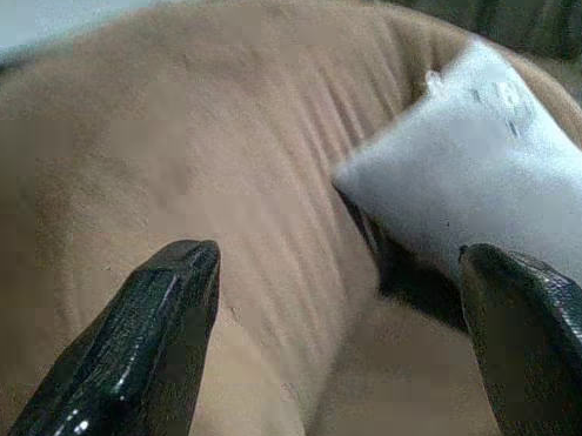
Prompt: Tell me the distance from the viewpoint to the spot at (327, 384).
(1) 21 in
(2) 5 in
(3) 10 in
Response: 1

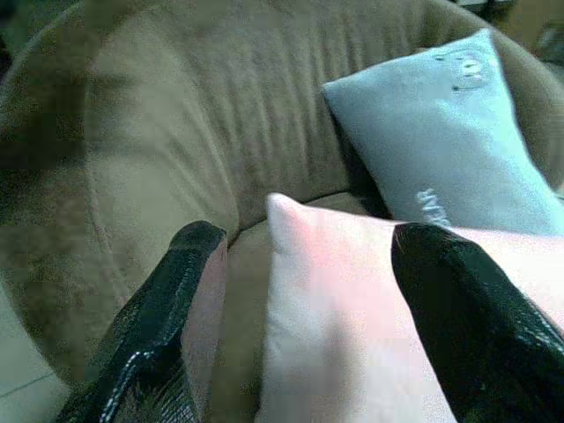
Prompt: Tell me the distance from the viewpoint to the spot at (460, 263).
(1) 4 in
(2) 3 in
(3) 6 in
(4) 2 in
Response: 2

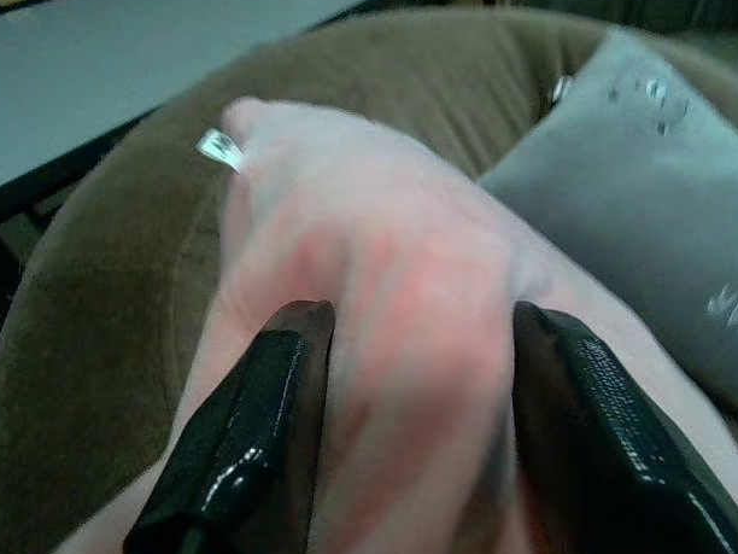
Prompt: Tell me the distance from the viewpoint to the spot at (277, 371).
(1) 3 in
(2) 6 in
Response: 1

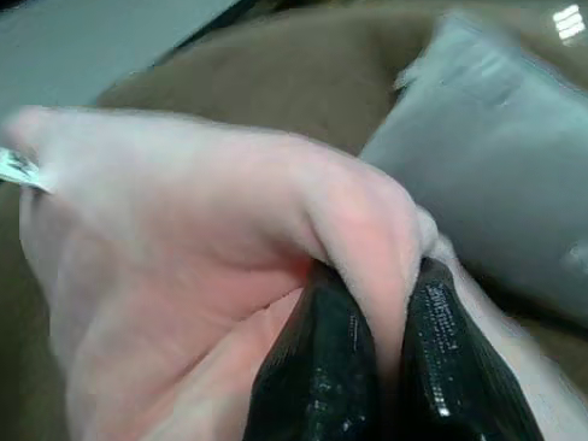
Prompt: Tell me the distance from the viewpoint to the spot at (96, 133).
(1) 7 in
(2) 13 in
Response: 1

